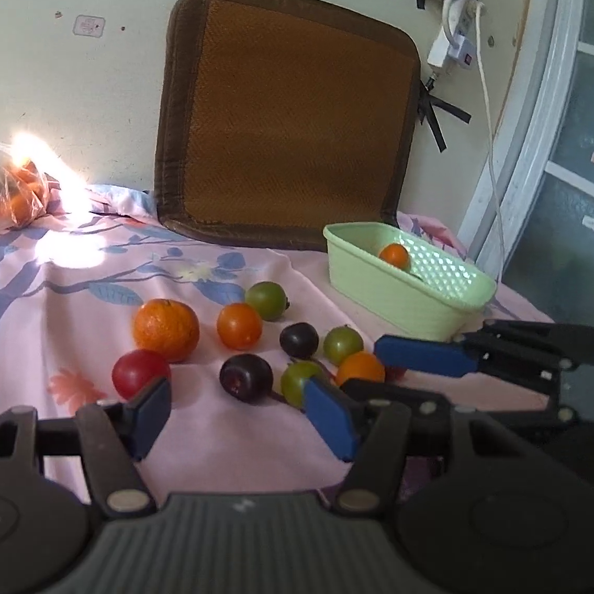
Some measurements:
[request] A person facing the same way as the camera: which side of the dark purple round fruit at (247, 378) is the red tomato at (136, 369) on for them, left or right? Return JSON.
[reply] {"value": "left"}
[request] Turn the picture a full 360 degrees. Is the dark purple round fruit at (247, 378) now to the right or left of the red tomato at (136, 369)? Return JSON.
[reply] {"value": "right"}
